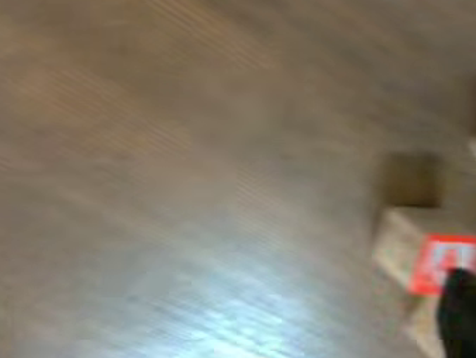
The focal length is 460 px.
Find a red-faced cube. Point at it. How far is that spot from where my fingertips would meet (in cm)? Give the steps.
Where the fingertips would meet: at (188, 305), depth ≈ 9.5 cm
Red-faced cube: at (424, 247), depth ≈ 20.3 cm
Forward = object depth − fingertip depth = 20.3 − 9.5 = 10.8 cm
Right of the fingertips ≈ 10.4 cm
Down from the fingertips ≈ 1.3 cm
Straight-line distance = √(forward² + right² + down²) = √(10.8² + 10.4² + 1.3²) = 15.0 cm
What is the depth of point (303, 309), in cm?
23.6
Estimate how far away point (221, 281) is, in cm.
22.2
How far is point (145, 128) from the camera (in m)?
0.19
